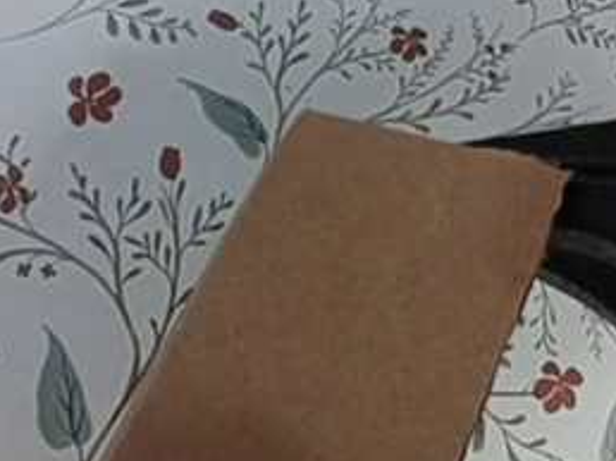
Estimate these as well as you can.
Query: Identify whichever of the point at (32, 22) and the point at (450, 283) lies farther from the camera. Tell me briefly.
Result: Looks like the point at (32, 22).
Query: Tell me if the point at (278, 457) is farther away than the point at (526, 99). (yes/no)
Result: no
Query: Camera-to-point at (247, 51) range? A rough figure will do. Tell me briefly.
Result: About 25 cm.
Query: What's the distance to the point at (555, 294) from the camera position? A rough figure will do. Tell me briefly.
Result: Looks like 26 cm.
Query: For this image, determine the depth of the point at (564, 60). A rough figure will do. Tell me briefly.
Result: Around 28 cm.
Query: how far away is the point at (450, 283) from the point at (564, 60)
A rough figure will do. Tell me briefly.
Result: ~19 cm
